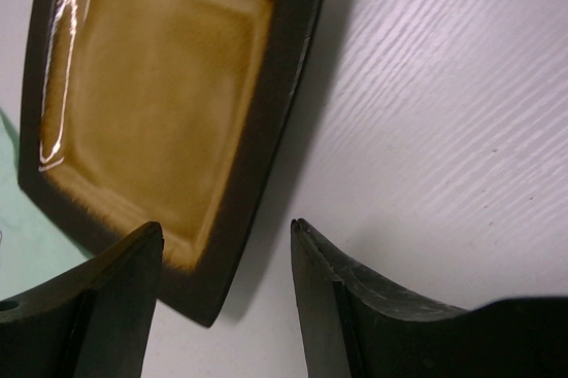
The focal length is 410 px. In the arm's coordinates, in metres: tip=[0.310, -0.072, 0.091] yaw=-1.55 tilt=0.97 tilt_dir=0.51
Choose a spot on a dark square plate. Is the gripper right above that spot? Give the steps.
Dark square plate: at (170, 36)
Going straight down, the gripper lands at: (304, 208)
Gap right in the picture ≈ -0.072 m
Gap up in the picture ≈ 0.092 m
Picture right, in the arm's axes = (cos(yaw), sin(yaw)) = (cos(-1.55), sin(-1.55)) = (0.021, -1.000)
Picture up, in the arm's axes = (-sin(yaw), cos(yaw)) = (1.000, 0.021)
Move = gap right × picture right + gap up × picture up = -0.072 × (0.021, -1.000) + 0.092 × (1.000, 0.021) = (0.090, 0.074) m
New position = tip + move = (0.310, -0.072) + (0.090, 0.074) = (0.400, 0.002) m
Length of the move = √(0.090² + 0.074²) = 0.117 m
Lined up (within 0.02 m)? 0.117 ≥ 0.02, so no
